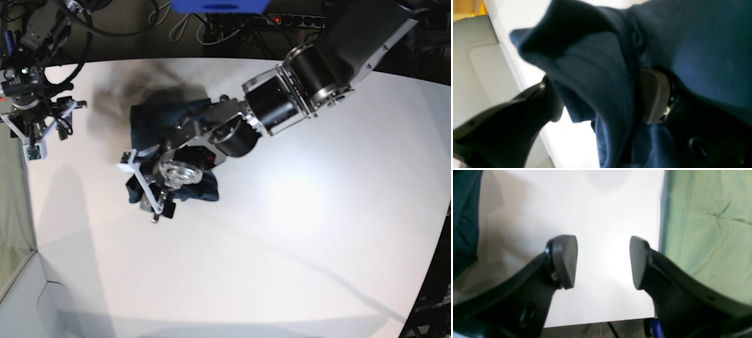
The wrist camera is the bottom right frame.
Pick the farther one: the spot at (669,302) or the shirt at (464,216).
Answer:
the shirt at (464,216)
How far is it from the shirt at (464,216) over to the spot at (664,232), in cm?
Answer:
29.6 centimeters
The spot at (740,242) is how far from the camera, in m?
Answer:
0.310 meters
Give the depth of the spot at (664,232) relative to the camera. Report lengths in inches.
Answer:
9.3 inches
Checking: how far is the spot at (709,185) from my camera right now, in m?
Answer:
0.272 meters
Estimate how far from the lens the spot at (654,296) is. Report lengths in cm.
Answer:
8.0 centimeters
